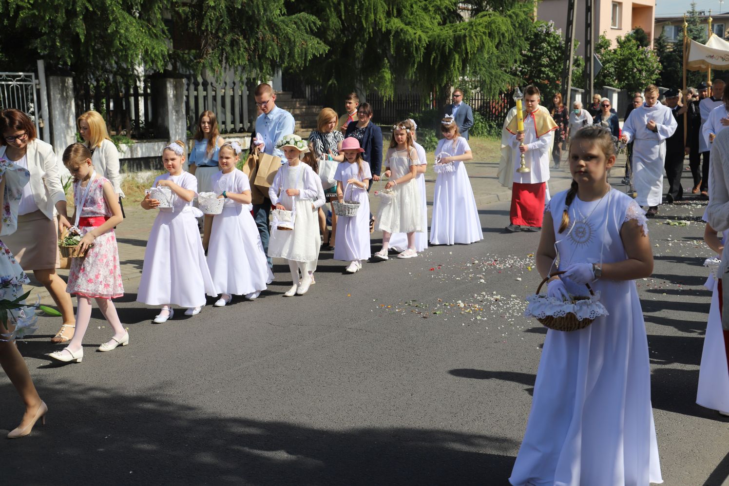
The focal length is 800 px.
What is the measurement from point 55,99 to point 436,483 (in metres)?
12.5

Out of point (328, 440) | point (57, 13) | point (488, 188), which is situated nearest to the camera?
point (328, 440)

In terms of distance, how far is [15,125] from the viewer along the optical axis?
616 cm

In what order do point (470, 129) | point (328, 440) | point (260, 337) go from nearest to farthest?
point (328, 440), point (260, 337), point (470, 129)

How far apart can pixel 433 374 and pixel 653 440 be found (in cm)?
221

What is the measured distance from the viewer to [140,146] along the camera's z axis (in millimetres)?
15969

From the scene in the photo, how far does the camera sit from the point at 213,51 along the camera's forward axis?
1598cm

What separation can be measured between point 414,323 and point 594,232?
144 inches

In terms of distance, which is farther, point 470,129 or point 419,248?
point 470,129

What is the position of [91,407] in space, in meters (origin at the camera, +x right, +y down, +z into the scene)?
(-1.83, 1.10, 5.37)

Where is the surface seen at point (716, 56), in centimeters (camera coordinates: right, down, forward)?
(919, -486, 2092)

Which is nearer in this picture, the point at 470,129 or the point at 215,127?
the point at 215,127

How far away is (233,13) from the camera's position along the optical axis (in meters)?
15.8

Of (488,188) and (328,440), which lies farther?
(488,188)

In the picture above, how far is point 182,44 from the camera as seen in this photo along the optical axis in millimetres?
17078

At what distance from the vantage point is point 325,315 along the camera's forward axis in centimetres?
769

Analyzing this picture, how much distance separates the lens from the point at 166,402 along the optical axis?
17.8 ft

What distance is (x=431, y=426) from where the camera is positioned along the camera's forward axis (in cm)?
500

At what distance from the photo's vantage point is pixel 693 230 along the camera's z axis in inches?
486

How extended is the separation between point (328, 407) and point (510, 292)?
12.2 feet

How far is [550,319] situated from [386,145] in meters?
21.0

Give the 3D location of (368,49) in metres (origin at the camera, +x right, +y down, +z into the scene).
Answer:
(0.12, -5.55, 22.98)

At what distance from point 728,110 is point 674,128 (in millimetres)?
9646
